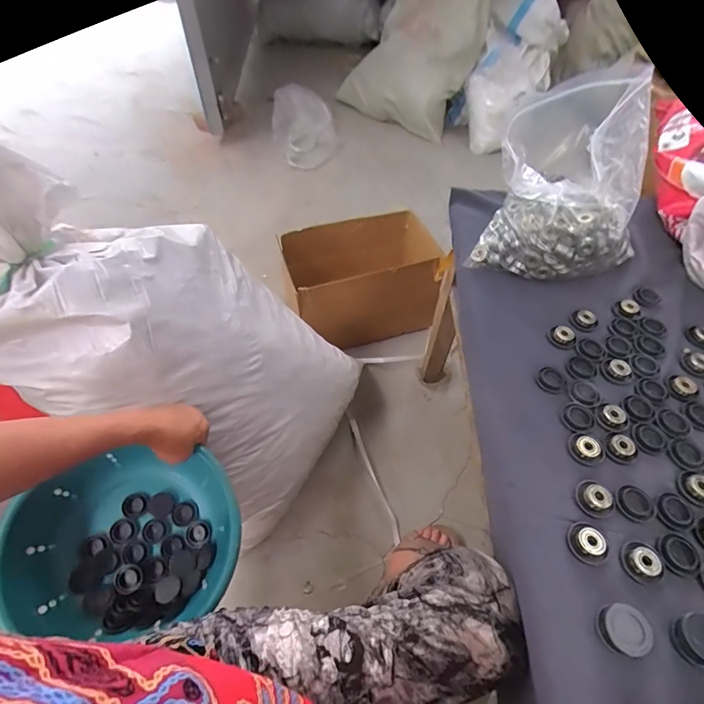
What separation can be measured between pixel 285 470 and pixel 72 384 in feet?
1.138

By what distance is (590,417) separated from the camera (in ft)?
1.406

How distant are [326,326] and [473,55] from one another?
1694mm

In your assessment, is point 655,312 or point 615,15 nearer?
point 655,312

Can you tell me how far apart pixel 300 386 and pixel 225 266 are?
23.0 centimetres

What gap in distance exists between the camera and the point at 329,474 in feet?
2.863

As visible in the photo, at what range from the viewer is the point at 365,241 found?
112.4 centimetres

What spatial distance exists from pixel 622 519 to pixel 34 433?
546 millimetres

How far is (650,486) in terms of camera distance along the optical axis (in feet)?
1.262

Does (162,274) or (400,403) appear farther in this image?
(400,403)

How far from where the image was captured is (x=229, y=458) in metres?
0.636

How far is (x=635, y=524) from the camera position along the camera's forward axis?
36.5cm

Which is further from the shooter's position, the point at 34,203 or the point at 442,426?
the point at 442,426

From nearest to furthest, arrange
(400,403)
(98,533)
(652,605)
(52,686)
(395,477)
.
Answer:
(52,686)
(652,605)
(98,533)
(395,477)
(400,403)

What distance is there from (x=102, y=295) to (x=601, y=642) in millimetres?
597

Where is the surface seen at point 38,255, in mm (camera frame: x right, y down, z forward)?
(-435, -134, 564)

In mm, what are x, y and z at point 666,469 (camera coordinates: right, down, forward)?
(307, 115, 397)

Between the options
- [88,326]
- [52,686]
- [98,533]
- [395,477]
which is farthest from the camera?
[395,477]

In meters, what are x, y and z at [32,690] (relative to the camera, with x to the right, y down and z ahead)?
(-0.148, 0.157, 0.188)

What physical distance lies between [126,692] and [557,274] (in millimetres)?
577

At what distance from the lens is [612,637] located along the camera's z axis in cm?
30.8

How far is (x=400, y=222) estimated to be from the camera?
1.121 metres

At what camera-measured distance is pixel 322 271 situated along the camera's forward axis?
1.155m
